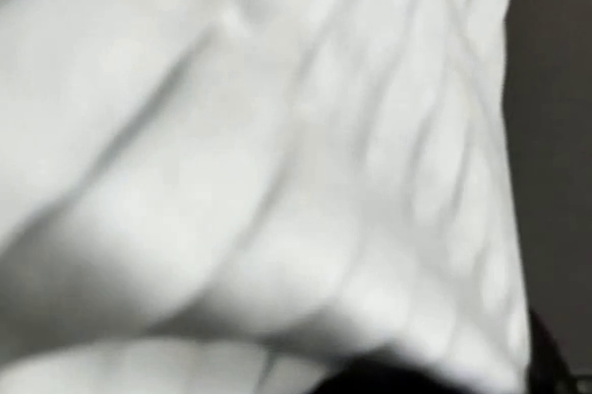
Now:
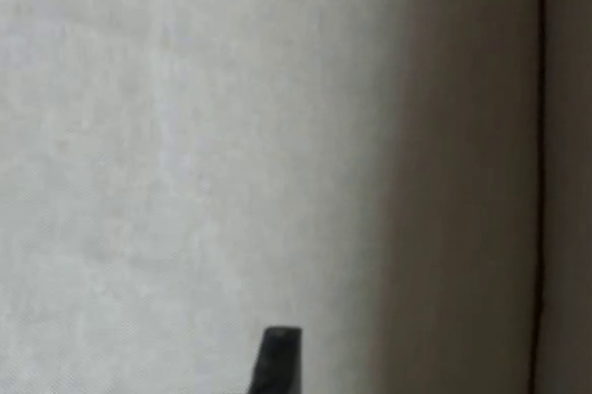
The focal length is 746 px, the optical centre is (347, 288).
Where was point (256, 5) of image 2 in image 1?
out of view
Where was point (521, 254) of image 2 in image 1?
out of view
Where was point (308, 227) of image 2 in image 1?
out of view
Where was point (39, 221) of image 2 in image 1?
out of view
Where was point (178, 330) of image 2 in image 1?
out of view
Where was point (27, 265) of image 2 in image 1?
out of view
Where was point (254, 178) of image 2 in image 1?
out of view
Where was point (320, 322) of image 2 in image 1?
out of view
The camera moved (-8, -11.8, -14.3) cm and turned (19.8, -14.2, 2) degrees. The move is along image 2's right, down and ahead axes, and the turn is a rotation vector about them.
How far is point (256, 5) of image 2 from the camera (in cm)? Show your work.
Match in image 1: out of view, so can't triangulate
Estimated depth ≈ 47.3 cm
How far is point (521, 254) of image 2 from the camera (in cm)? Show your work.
Match in image 1: out of view, so can't triangulate
Estimated depth ≈ 53.1 cm
